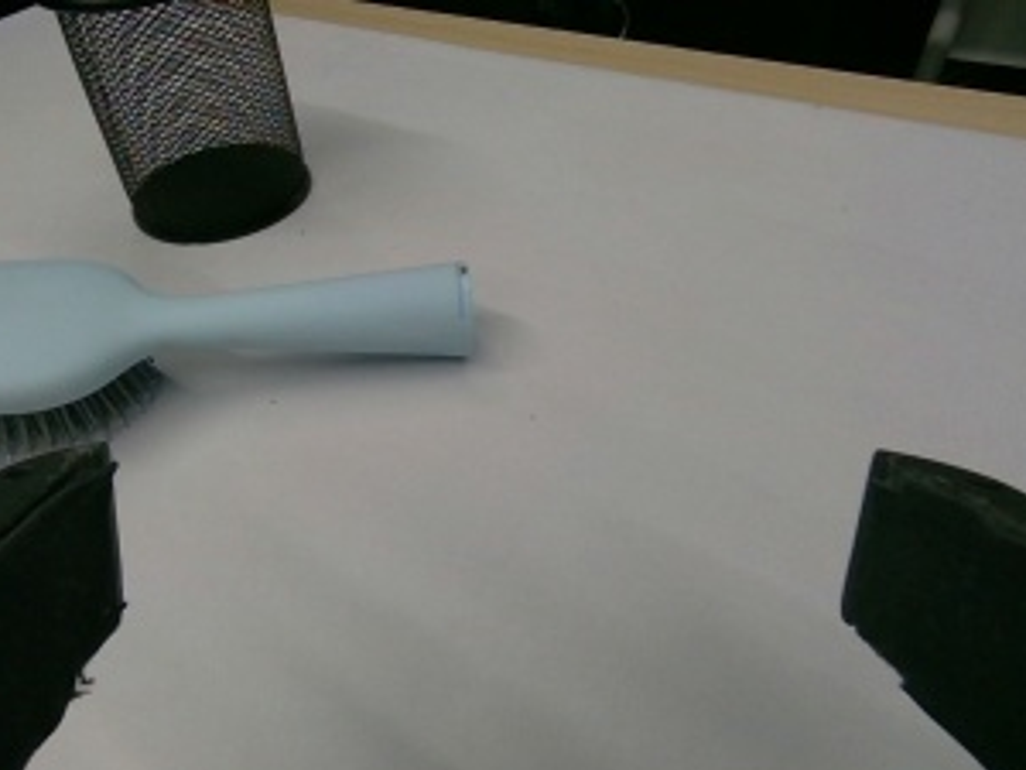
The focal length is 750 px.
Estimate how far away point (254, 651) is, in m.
0.184
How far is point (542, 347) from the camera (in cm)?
25.1
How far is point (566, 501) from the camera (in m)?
0.205
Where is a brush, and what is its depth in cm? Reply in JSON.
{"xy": [22, 337], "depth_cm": 22.2}
